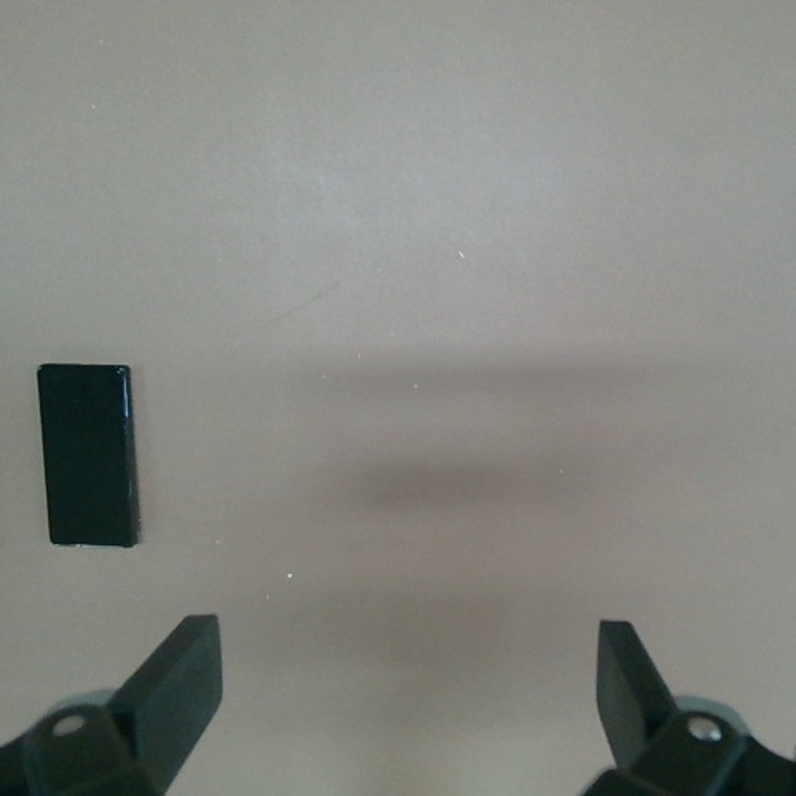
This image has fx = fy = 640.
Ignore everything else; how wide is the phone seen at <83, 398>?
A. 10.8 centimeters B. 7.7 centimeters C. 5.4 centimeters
B.
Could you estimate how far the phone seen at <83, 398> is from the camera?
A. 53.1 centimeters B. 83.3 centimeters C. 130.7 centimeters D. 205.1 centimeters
A.
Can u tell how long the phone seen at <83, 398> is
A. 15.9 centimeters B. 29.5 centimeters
A.
